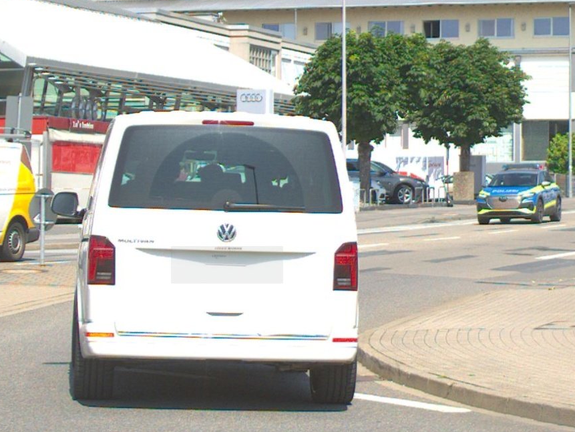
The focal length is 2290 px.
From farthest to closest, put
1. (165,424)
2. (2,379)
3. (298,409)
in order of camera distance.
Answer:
(2,379), (298,409), (165,424)

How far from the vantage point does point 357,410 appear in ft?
49.4

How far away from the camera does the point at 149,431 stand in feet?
45.3

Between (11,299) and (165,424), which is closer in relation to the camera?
(165,424)

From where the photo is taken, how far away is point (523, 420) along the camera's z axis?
15.0 meters

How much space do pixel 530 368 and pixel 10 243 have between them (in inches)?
745

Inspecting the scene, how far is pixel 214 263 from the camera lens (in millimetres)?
14639

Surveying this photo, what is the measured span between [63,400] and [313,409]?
1.69 m

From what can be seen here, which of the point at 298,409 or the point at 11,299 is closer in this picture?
the point at 298,409

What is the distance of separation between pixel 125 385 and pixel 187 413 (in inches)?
19.7

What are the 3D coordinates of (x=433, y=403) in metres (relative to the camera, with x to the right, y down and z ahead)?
(0.96, 1.23, 15.06)

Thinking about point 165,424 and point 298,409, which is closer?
point 165,424

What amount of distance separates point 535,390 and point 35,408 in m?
3.52

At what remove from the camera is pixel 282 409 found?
15.3 metres

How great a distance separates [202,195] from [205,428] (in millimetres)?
1545

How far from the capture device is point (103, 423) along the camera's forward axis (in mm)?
14111

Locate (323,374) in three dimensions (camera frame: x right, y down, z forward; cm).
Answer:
(24, 102, 1485)

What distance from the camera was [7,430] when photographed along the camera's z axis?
1347cm

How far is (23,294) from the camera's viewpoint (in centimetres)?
2819

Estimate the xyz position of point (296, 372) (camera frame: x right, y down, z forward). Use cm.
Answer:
(6, 105, 1546)

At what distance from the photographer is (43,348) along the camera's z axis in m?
20.7

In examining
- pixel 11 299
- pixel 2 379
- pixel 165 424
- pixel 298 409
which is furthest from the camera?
pixel 11 299

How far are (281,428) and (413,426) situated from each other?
897mm
